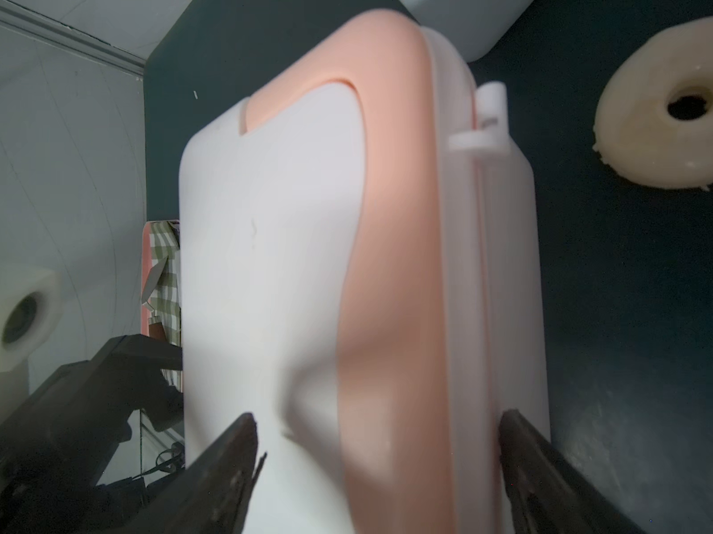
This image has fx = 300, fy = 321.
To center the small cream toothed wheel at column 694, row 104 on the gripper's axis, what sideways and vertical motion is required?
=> right: 15.5 centimetres and up: 8.7 centimetres
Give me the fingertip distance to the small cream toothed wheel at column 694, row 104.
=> around 20.3 centimetres
